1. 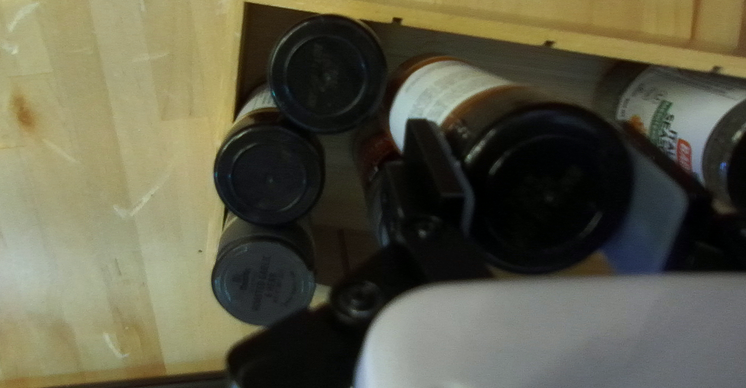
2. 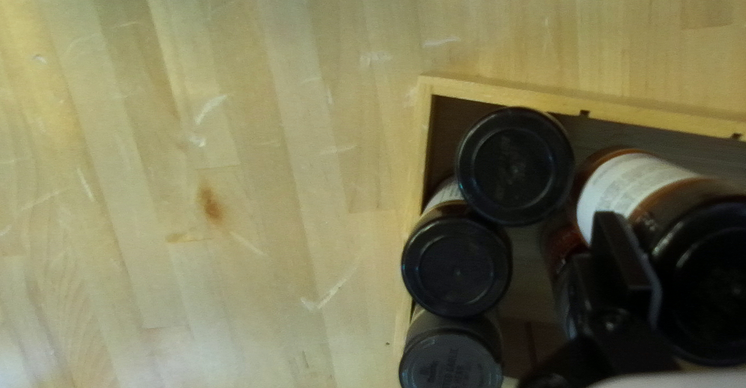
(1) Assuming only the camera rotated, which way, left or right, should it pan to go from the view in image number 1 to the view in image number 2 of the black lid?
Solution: left
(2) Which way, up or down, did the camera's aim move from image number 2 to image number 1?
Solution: down
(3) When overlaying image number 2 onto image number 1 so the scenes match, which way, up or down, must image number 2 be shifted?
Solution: up
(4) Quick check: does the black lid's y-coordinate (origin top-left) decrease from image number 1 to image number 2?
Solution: no
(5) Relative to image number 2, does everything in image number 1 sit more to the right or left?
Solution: left
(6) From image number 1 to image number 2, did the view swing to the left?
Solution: yes
